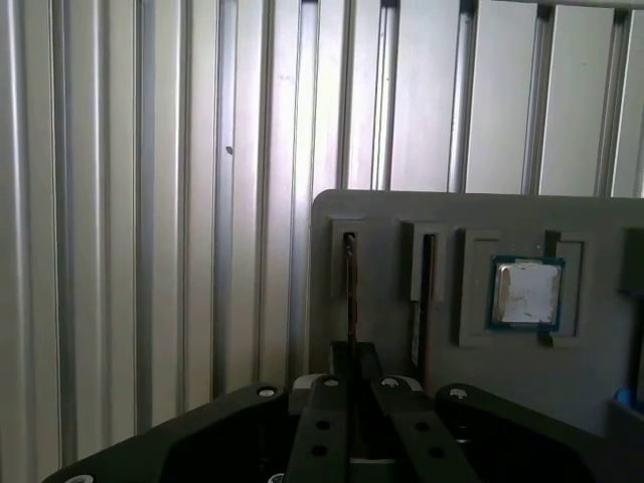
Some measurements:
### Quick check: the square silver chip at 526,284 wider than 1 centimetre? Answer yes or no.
yes

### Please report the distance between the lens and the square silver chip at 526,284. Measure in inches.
approximately 7.4 inches

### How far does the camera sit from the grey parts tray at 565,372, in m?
approximately 0.205 metres

